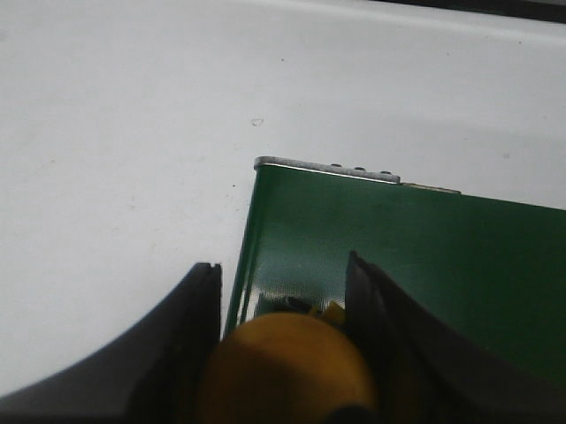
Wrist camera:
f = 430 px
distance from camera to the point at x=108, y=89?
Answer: Roughly 13.1 inches.
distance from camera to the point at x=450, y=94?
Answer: Roughly 12.7 inches.
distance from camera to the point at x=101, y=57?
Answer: Roughly 13.4 inches.
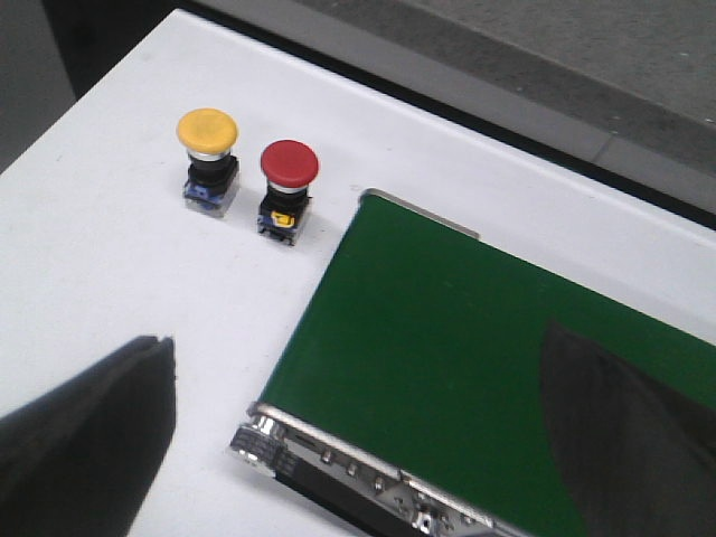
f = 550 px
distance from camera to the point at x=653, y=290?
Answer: Roughly 17.3 inches.
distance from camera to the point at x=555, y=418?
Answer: Roughly 3.9 inches.
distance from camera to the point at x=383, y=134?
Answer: Roughly 19.0 inches.
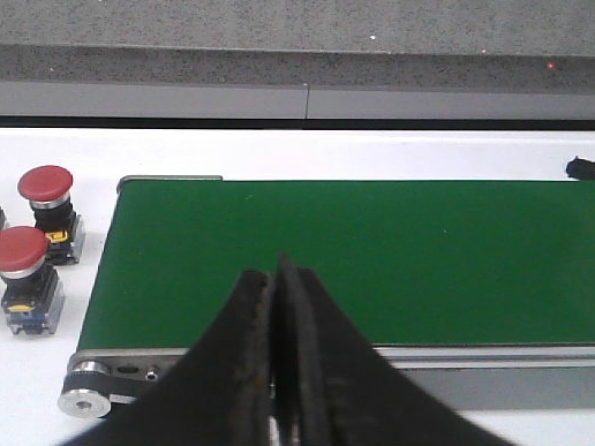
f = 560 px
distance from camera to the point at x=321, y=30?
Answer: Roughly 22.5 inches.
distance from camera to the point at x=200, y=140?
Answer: Roughly 22.9 inches.
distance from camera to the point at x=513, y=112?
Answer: Roughly 24.5 inches.
